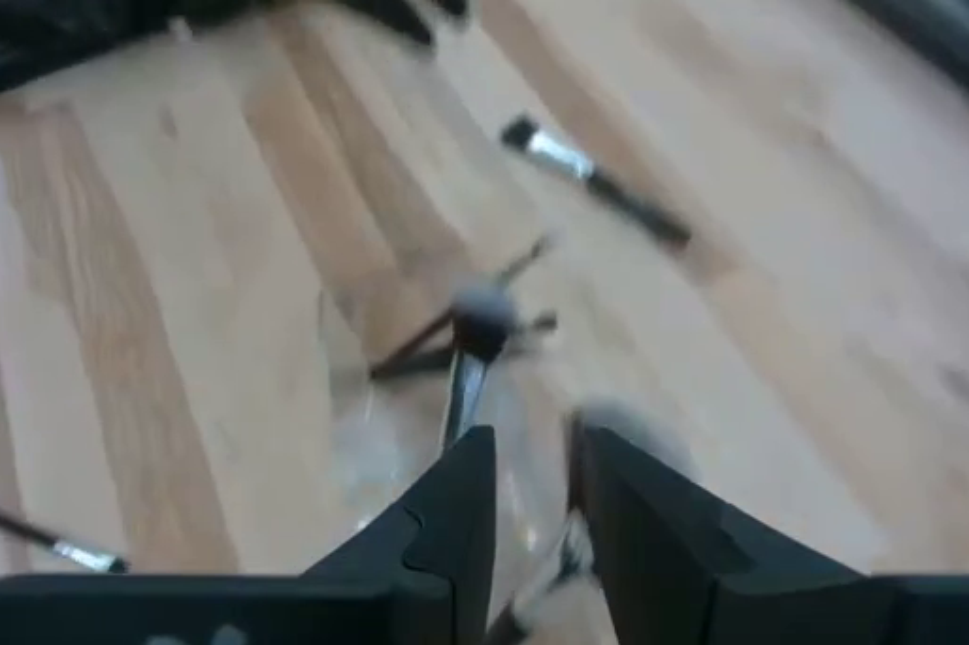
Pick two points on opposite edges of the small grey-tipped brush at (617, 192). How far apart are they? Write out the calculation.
True size ≈ 12.8 cm
Edge pixels: (508, 125), (689, 237)
Apparent size = √((689 − 508)² + (237 − 125)²) = 213 px
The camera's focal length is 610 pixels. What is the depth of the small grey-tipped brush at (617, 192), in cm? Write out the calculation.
Distance from the camera = focal length × true size ÷ apparent size = 610 × 12.8 ÷ 213 = 36.7 cm
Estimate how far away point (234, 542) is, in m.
0.277
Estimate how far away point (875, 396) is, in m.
0.287
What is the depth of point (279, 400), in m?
0.306
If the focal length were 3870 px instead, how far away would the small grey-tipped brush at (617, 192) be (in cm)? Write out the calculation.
Distance from the camera = focal length × true size ÷ apparent size = 3870 × 12.8 ÷ 213 = 232.6 cm
